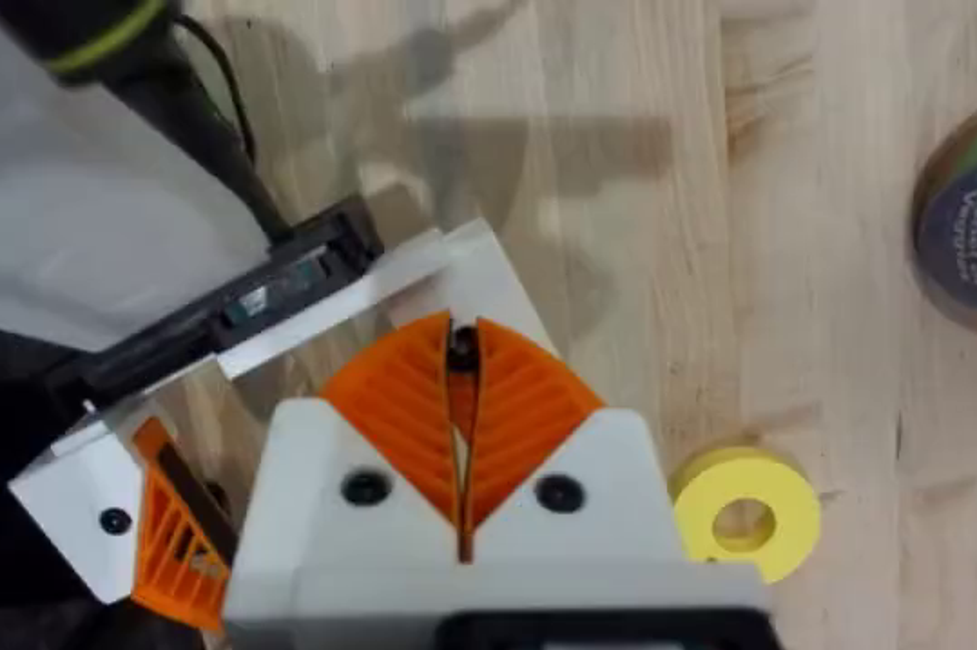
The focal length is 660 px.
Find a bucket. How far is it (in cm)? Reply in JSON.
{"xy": [970, 216], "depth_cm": 31.0}
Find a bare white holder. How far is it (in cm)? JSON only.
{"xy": [338, 310], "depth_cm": 18.2}
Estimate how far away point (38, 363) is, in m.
1.29
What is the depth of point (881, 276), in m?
0.37
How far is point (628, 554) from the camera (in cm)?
11.7
